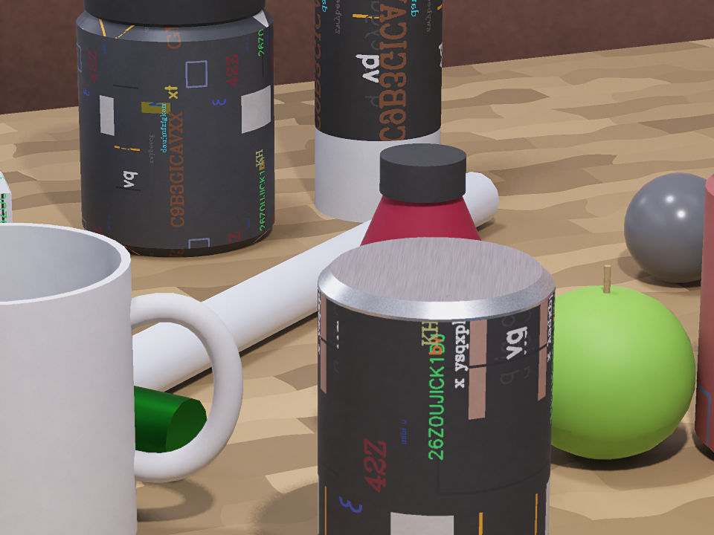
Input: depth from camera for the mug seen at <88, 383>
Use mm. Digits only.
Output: 859
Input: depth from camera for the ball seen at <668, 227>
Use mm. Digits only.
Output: 1142
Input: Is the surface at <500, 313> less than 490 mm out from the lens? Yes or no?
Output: No
